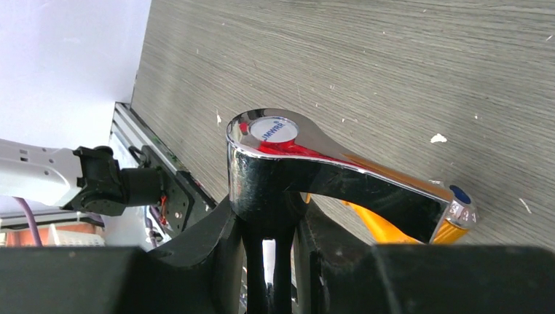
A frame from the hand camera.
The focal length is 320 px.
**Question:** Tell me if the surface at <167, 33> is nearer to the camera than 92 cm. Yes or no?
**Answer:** Yes

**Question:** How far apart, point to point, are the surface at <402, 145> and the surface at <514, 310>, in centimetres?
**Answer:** Approximately 22.7 cm

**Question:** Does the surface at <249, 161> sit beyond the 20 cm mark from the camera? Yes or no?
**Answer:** No

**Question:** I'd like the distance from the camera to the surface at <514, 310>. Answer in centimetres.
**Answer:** Approximately 3.0 cm

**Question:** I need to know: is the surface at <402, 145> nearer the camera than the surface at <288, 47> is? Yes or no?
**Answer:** Yes

